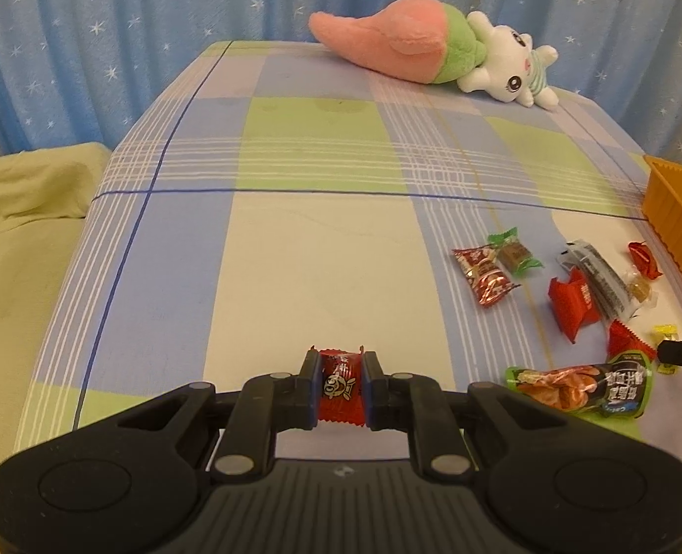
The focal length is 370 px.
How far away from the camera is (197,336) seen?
21.3cm

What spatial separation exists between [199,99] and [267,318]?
0.32m

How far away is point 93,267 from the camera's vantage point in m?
0.23

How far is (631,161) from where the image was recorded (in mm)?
448

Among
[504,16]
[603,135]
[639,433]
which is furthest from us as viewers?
[504,16]

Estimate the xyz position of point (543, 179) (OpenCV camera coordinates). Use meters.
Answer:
(0.226, -0.108, 0.359)

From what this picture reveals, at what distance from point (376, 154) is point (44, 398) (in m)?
0.34

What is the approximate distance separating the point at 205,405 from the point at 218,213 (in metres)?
0.22

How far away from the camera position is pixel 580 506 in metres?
0.04

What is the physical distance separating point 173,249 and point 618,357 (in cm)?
32.3

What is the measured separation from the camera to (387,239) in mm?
277

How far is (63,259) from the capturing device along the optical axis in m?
0.64

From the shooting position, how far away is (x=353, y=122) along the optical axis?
0.38 metres

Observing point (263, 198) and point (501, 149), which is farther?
point (501, 149)

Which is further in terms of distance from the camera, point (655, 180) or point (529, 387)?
point (655, 180)

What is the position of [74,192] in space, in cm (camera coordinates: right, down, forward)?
(-59.9, -18.8, 66.1)

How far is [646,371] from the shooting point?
0.18m

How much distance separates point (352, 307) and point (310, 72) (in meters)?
0.38

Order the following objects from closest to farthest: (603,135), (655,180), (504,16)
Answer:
(655,180) → (603,135) → (504,16)

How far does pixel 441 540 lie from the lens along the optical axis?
43 millimetres

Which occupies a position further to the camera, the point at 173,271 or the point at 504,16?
the point at 504,16

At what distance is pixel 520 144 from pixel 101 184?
0.47 m

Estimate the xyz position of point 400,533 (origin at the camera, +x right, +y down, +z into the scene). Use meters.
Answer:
(0.009, 0.039, 0.045)
